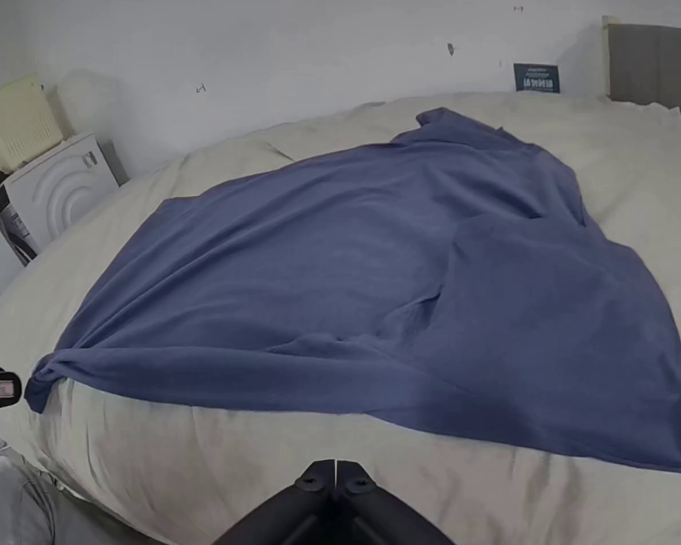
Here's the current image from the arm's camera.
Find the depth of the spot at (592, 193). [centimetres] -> 29.7
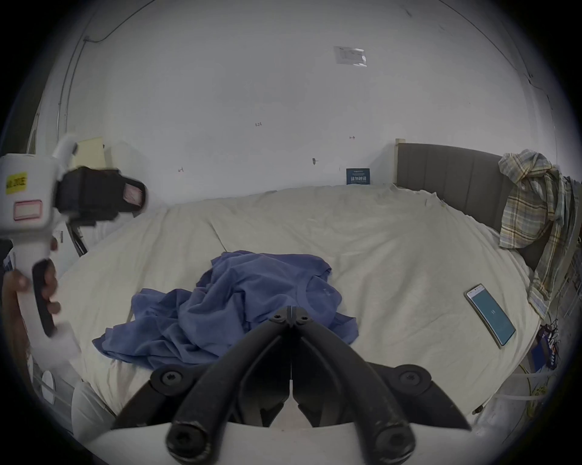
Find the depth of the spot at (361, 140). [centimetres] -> 100.5
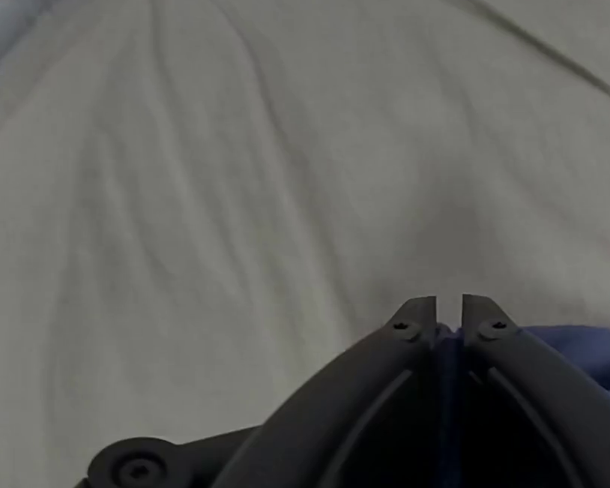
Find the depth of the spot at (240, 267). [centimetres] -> 31.2
